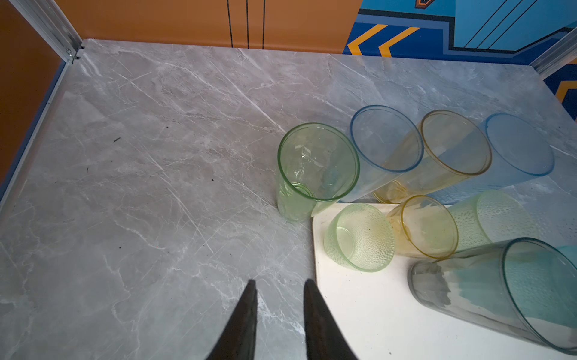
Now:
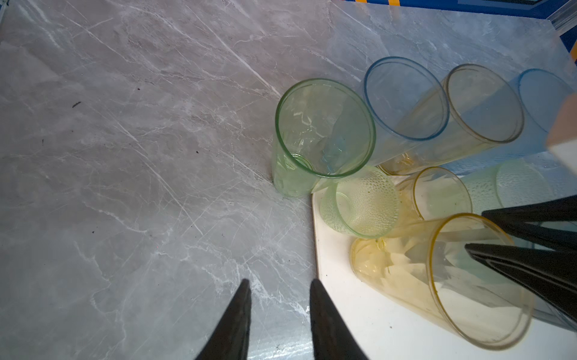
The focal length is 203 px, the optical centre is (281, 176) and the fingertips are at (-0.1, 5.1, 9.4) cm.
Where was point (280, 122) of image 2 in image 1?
[281, 156]
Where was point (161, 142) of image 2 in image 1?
[182, 171]
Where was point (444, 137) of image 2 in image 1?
[424, 170]
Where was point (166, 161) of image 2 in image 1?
[185, 187]
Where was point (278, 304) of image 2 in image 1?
[280, 322]
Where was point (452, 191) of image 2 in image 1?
[440, 218]
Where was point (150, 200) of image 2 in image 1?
[170, 220]
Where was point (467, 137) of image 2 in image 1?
[442, 169]
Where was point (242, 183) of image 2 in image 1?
[249, 208]
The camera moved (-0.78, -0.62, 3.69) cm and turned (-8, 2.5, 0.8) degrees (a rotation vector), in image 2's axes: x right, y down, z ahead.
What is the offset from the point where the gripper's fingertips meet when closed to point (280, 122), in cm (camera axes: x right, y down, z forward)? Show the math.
Same point in image 1: (281, 156)
Lens distortion: small
Corrected for the turn = (281, 156) rotated by (8, -2.5, -0.8) degrees = (272, 127)
Parallax in x = 272 − 280 = -8 px, too small to triangulate
Depth by eye ≈ 15.9 cm
Right of the camera ≈ -0.1 cm
Down from the camera ≈ -4.0 cm
From the fingertips = (right, down, depth) − fingertips = (-0.1, -4.0, 15.9) − (-0.1, 5.1, 9.4) = (0.0, -9.1, 6.5) cm
Between the fingers? no
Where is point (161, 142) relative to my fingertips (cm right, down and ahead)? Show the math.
Same point in image 1: (182, 171)
Lens distortion: small
Corrected for the turn = (182, 171) rotated by (8, -2.5, -0.8) degrees = (169, 143)
Parallax in x = 169 − 161 = 8 px, too small to triangulate
Depth by eye ≈ 28.0 cm
Right of the camera ≈ -16.6 cm
Down from the camera ≈ -4.3 cm
From the fingertips = (right, down, depth) − fingertips = (-16.6, -4.3, 28.0) − (-0.1, 5.1, 9.4) = (-16.5, -9.4, 18.6) cm
Between the fingers? no
